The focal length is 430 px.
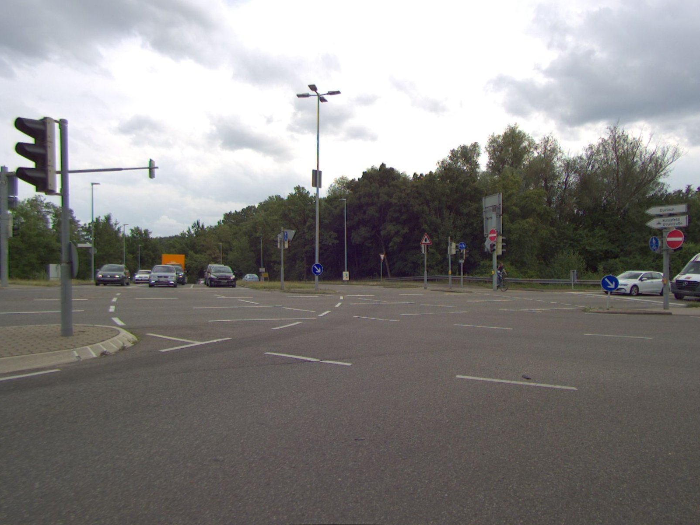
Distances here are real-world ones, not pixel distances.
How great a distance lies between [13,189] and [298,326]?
19.6m

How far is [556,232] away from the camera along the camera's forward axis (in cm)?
5180

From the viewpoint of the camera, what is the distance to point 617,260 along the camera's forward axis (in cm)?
4561

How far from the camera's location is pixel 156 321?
9.58 metres

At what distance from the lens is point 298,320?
10.6 meters

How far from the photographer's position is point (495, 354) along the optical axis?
7.19 metres

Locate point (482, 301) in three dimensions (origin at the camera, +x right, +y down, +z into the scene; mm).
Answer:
(5523, 1561, 18088)

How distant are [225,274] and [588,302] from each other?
2102 centimetres

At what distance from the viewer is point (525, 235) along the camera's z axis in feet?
139

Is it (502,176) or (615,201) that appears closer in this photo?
(502,176)

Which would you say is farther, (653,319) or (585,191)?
(585,191)

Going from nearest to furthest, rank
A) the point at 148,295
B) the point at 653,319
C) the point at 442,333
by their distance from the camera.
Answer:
1. the point at 442,333
2. the point at 653,319
3. the point at 148,295

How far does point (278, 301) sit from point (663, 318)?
1230 cm

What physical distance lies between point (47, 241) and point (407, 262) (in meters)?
58.1

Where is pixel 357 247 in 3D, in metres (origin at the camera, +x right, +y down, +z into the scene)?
(1.16, -2.21, 66.25)

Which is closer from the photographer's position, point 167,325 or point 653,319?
point 167,325

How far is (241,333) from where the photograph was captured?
8137mm

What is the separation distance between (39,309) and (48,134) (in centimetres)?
606

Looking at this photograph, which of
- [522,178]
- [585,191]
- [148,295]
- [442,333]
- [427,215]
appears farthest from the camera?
[522,178]

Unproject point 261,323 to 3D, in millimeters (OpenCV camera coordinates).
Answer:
(-2044, 1353, 9830)

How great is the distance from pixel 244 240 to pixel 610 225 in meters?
55.1

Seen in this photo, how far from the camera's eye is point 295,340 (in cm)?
769

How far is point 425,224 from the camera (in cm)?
4405
